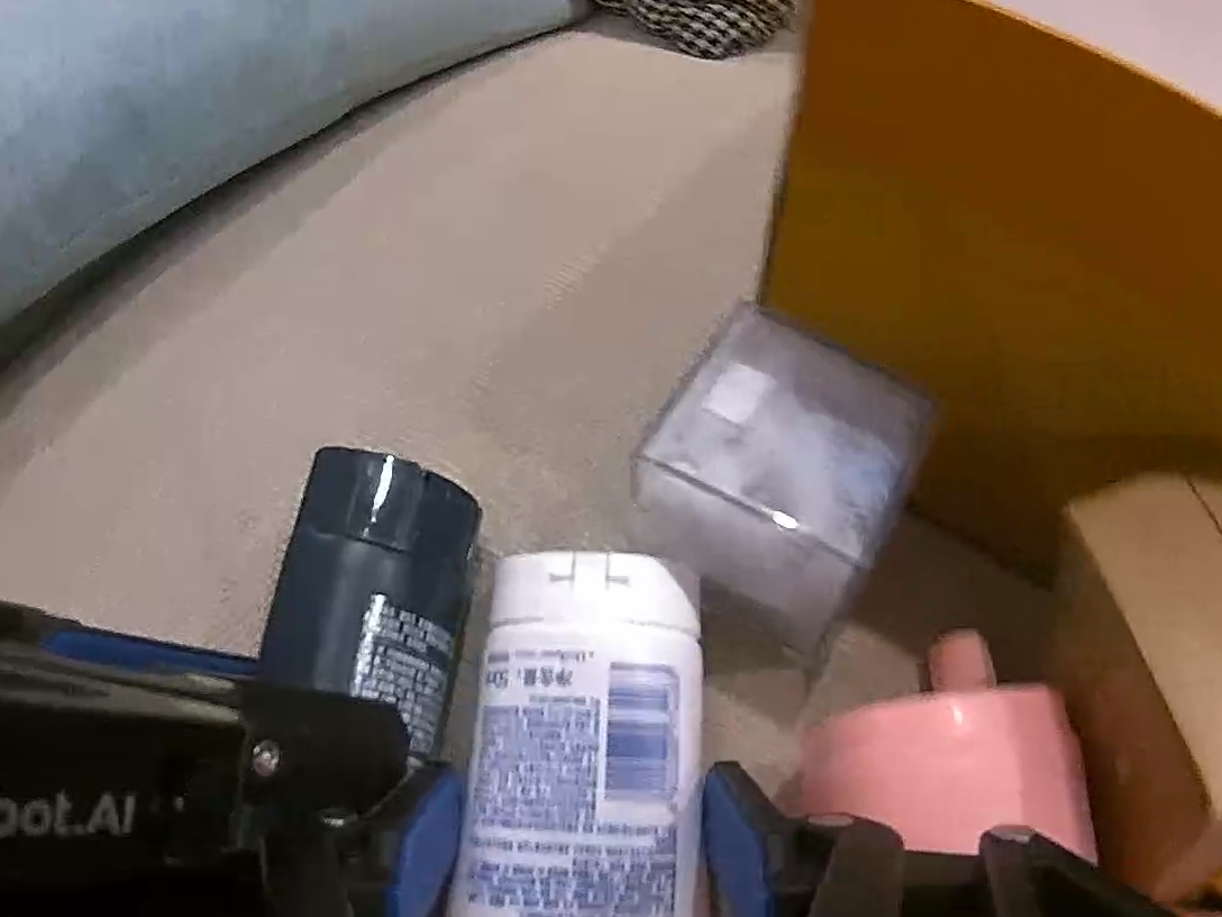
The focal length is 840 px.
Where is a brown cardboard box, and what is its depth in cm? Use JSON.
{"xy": [1214, 665], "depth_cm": 9.2}
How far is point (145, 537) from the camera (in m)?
0.177
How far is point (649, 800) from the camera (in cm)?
12.1
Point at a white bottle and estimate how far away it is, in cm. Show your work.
Position in the image: (580, 778)
Edge pixels: (470, 765), (701, 782)
Size in the image = sqrt((701 - 470)^2 + (782 - 765)^2) = 232 px
Actual size ≈ 3.6 cm
Distance from the camera = focal length * actual size / size in the image = 840 * 3.6 / 232 = 13.0 cm
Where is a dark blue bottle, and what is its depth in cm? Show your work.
Position in the image: (377, 598)
Edge pixels: (279, 575), (466, 622)
Size in the image = sqrt((466 - 279)^2 + (622 - 575)^2) = 193 px
Actual size ≈ 3.5 cm
Distance from the camera = focal length * actual size / size in the image = 840 * 3.5 / 193 = 15.2 cm
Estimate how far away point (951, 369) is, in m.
0.137
